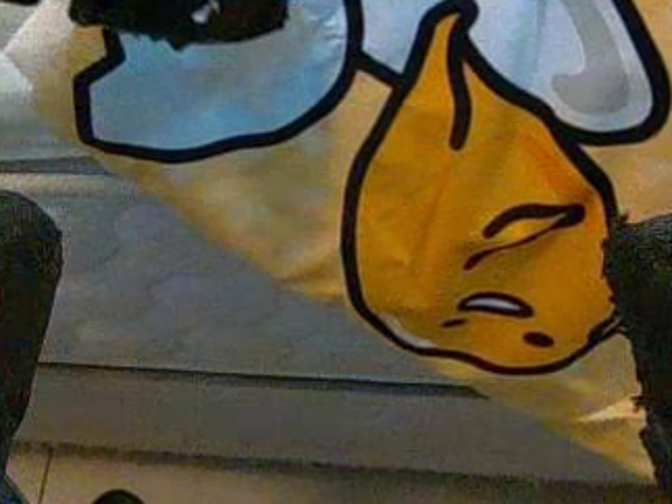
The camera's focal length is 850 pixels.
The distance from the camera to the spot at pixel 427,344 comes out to 37.0 cm.
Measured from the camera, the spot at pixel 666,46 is 25.9 cm away.
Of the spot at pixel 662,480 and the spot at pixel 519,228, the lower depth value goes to the spot at pixel 662,480.
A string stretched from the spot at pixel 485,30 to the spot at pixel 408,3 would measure 2.6 cm.
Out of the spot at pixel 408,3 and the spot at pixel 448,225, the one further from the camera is the spot at pixel 448,225.
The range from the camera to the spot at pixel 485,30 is 27.2 cm.
